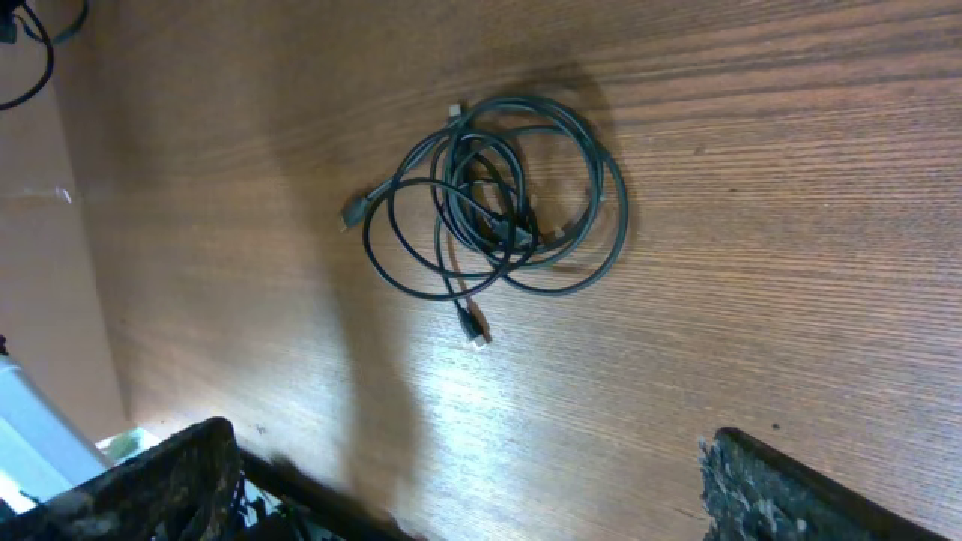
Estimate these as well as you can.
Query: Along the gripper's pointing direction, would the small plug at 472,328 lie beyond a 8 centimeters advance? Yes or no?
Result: yes
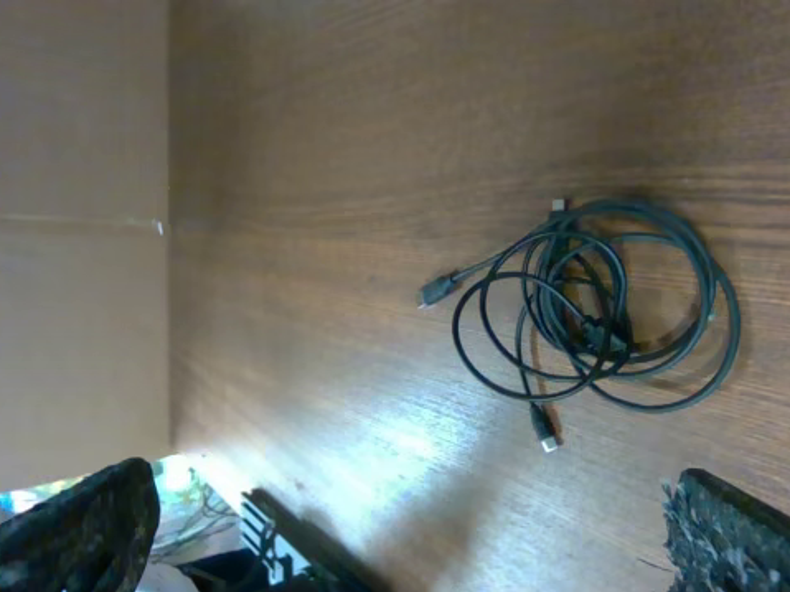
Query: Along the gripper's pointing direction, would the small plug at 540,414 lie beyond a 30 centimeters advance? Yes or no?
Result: no
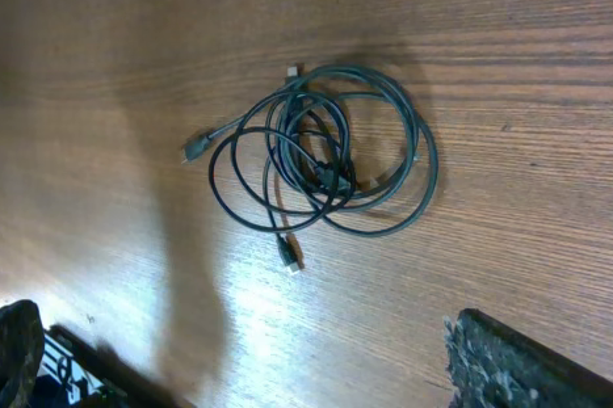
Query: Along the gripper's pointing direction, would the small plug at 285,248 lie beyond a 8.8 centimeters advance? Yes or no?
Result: yes
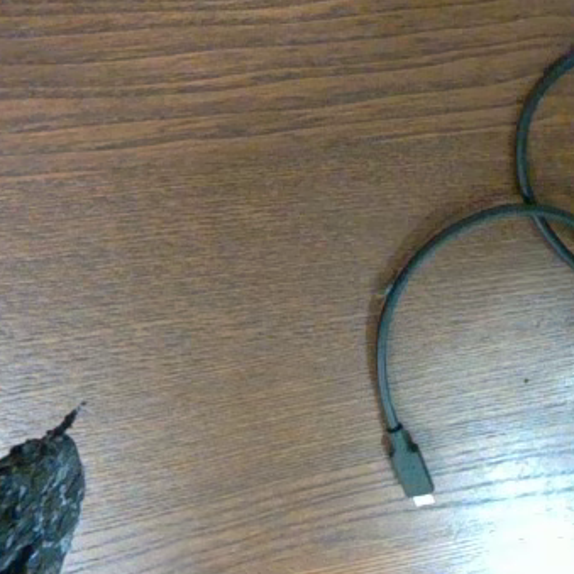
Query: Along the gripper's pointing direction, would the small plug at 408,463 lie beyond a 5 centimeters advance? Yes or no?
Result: yes
